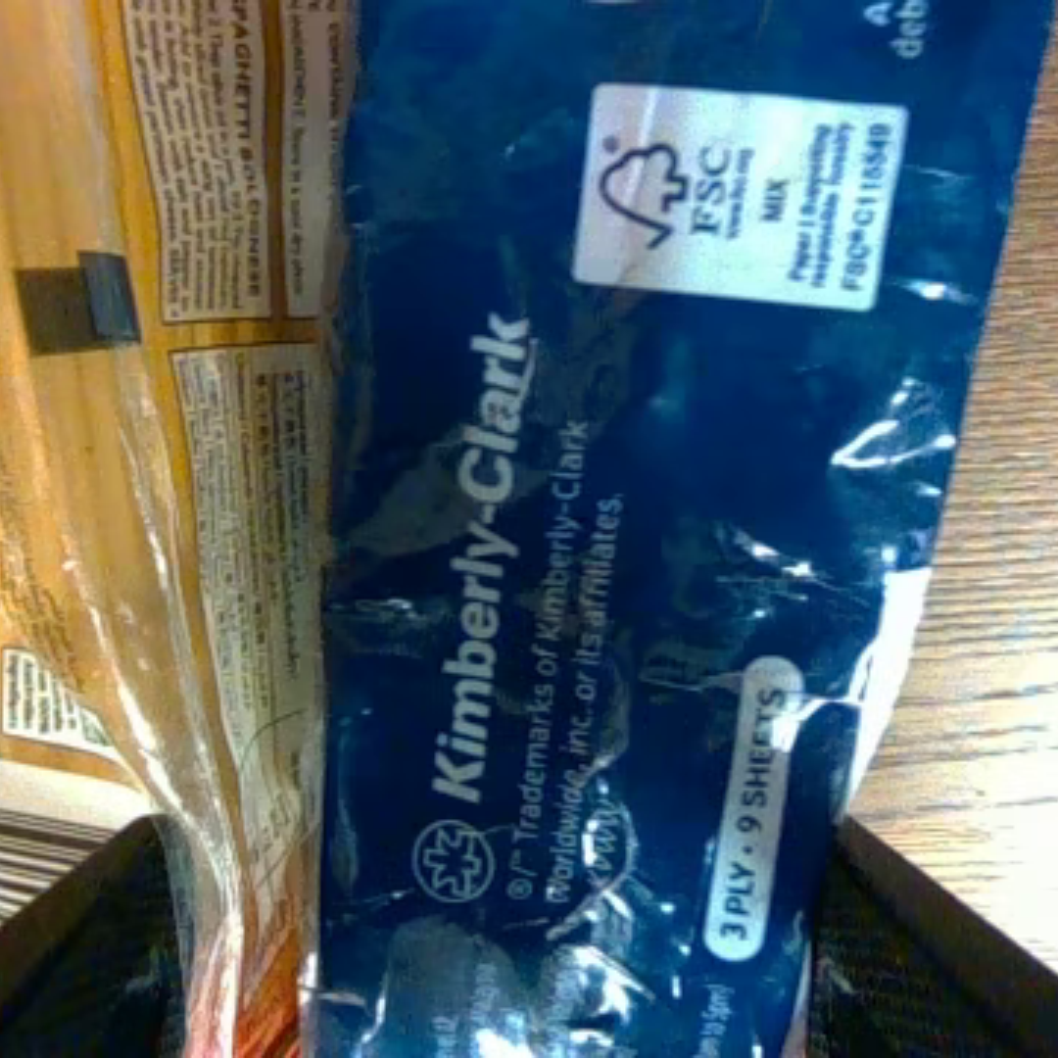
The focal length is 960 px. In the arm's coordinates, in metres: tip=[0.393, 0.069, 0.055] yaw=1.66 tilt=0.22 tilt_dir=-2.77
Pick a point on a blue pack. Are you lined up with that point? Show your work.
Blue pack: at (680, 186)
Spot straight below the gripper: (515, 867)
Offset right in the image ≈ 0.013 m
Offset up in the image ≈ 0.064 m
Image right, in the arm's axes = (cos(yaw), sin(yaw)) = (cos(1.66), sin(1.66)) = (-0.089, 0.996)
Image up, in the arm's axes = (-sin(yaw), cos(yaw)) = (-0.996, -0.089)
Move = offset right * image right + offset up * image up = 0.013 * (-0.089, 0.996) + 0.064 * (-0.996, -0.089) = (-0.065, 0.007) m
Goal = tip + move = (0.393, 0.069) + (-0.065, 0.007) = (0.328, 0.076) m
Length of the move = sqrt((-0.065)^2 + 0.007^2) = 0.065 m
Lined up (within 0.02 m)? 0.065 >= 0.02, so no
